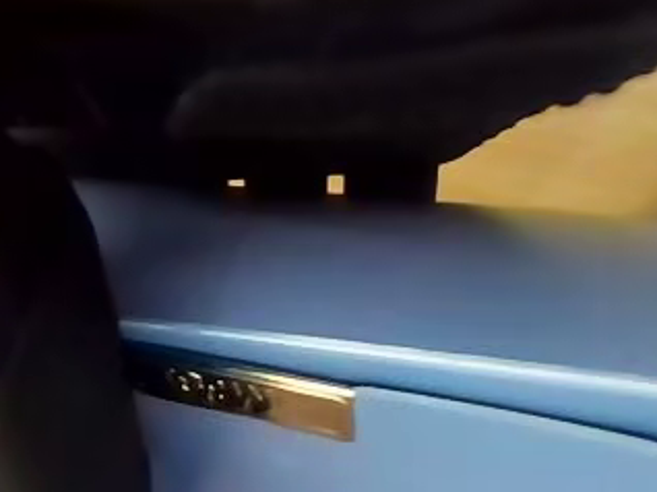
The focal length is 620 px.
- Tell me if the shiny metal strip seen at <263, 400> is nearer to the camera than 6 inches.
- yes
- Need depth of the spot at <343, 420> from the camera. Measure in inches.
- The spot at <343, 420> appears at a camera distance of 3 inches.
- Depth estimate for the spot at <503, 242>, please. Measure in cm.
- The z-distance from the camera to the spot at <503, 242> is 8 centimeters.
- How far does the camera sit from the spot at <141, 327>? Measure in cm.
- The spot at <141, 327> has a depth from the camera of 7 centimeters.
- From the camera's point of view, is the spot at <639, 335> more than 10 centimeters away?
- no
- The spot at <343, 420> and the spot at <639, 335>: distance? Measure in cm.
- Going straight from the spot at <343, 420> to the spot at <639, 335> covers 3 centimeters.
